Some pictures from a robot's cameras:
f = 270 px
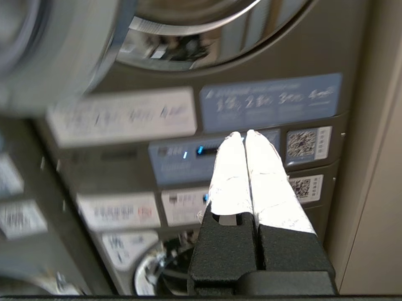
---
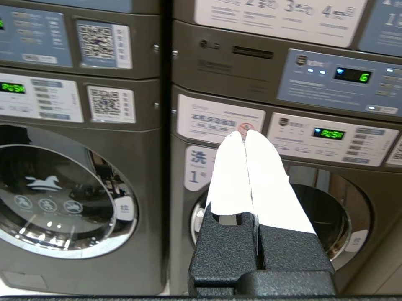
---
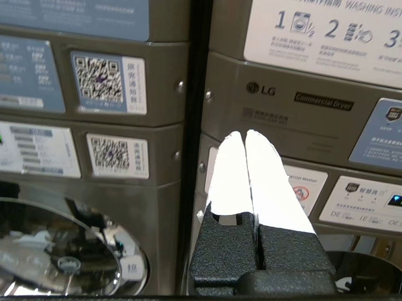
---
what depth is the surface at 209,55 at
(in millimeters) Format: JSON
{"estimate_mm": 369}
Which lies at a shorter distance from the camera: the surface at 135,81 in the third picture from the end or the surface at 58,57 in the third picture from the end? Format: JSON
{"estimate": "surface at 58,57 in the third picture from the end"}
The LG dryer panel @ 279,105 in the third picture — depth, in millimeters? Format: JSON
{"estimate_mm": 360}
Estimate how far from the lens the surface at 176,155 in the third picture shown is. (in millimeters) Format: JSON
{"estimate_mm": 499}
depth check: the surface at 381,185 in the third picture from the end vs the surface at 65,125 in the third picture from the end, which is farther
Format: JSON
{"estimate": "surface at 381,185 in the third picture from the end"}
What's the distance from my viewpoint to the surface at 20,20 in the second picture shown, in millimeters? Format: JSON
{"estimate_mm": 537}
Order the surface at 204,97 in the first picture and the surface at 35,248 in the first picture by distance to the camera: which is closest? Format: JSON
{"estimate": "surface at 204,97 in the first picture"}
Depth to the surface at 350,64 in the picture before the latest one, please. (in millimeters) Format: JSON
{"estimate_mm": 490}
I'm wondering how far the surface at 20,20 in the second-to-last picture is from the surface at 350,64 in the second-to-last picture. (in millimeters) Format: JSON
{"estimate_mm": 626}
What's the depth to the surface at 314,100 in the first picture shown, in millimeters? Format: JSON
{"estimate_mm": 541}
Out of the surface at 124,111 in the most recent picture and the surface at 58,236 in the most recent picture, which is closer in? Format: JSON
{"estimate": "surface at 124,111 in the most recent picture"}
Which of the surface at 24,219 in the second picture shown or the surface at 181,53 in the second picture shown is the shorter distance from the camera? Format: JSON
{"estimate": "surface at 181,53 in the second picture shown"}
